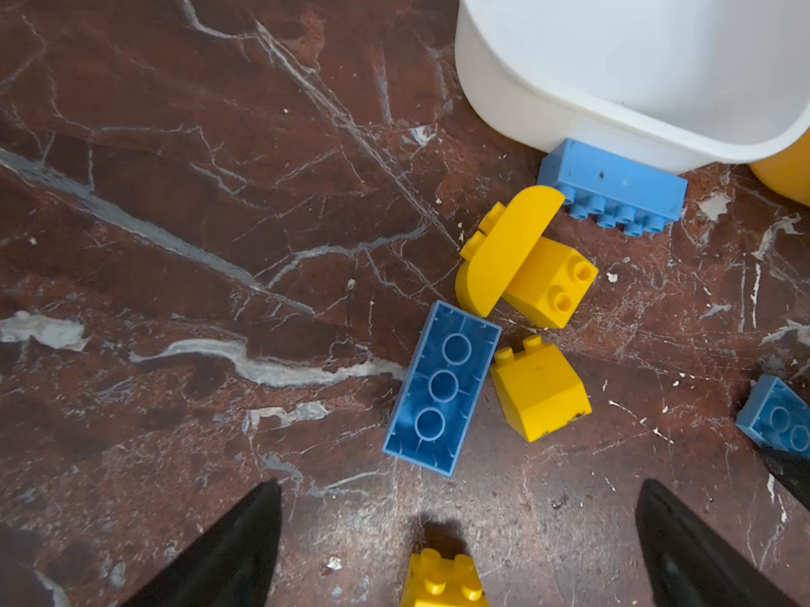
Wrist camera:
If the blue brick at [779, 422] were nudged slightly leftward in the image, would it get farther sideways from the blue lego at [454, 354]?
No
With col = 1 - int(2 * x / width), which index would the white tub at [654, 53] get, column 0 or column 1?
Column 0
